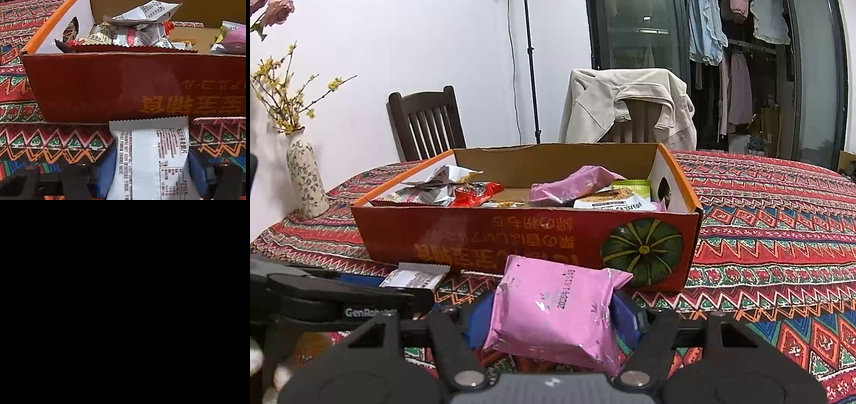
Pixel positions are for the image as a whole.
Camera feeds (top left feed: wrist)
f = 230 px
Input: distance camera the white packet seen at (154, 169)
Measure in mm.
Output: 143 millimetres.
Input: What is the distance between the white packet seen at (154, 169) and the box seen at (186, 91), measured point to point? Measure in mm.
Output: 63 millimetres.
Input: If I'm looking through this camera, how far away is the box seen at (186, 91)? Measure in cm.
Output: 16.9 centimetres.
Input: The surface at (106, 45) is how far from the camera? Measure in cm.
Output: 15.8 centimetres.
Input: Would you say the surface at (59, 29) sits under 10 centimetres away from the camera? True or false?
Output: False.
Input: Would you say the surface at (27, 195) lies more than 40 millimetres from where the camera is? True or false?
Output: True.
